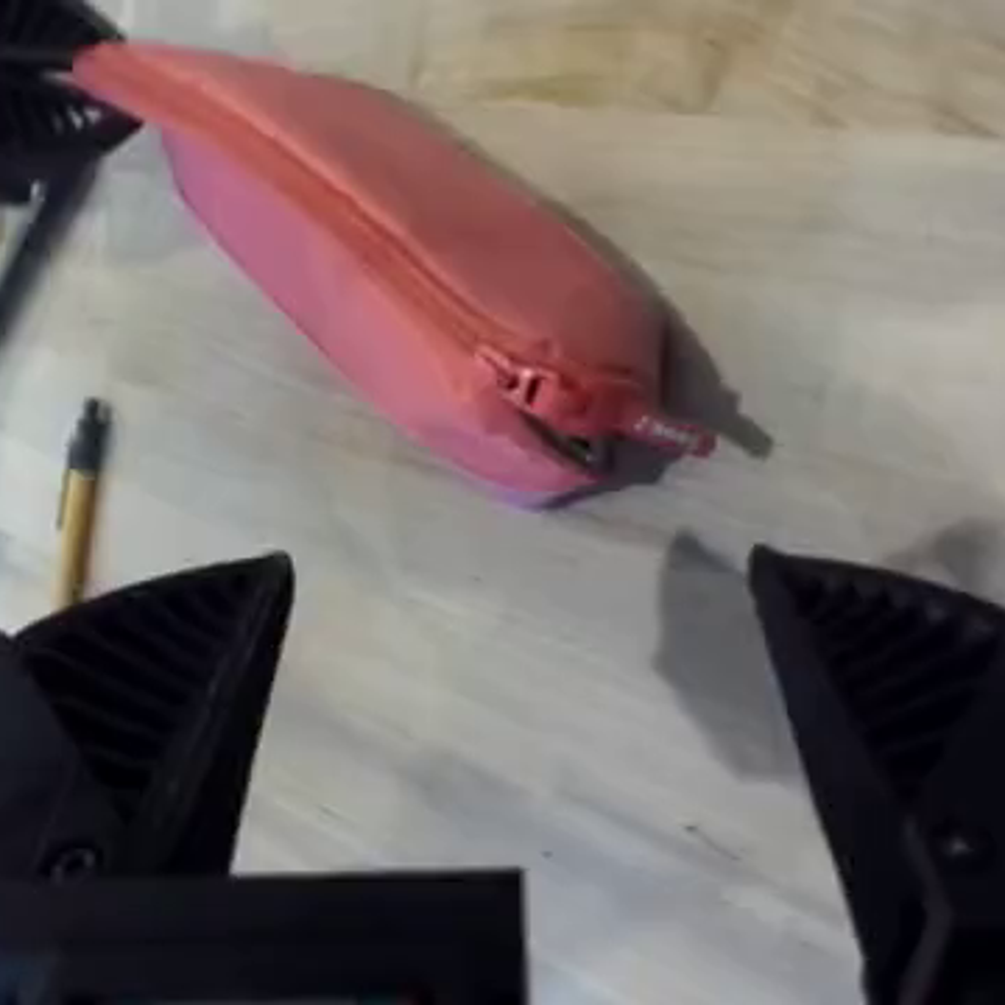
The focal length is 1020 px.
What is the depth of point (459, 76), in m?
0.369
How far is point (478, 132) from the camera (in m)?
0.364
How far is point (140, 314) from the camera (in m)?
0.455
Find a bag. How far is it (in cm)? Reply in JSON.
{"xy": [475, 316], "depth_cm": 26.8}
